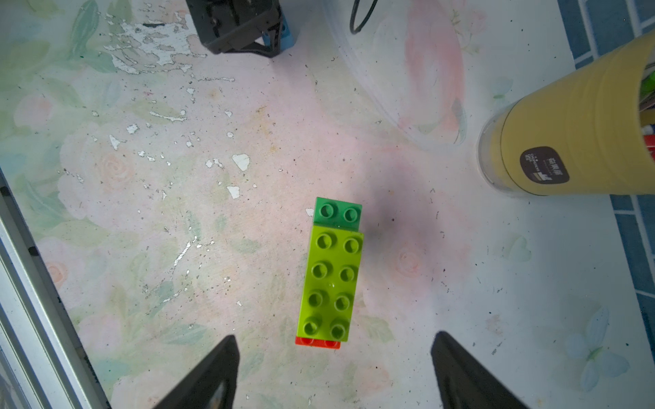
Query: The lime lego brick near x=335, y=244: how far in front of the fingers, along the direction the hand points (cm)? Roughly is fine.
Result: 6 cm
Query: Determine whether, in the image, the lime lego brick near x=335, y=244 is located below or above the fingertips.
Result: above
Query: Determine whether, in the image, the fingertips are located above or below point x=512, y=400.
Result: above
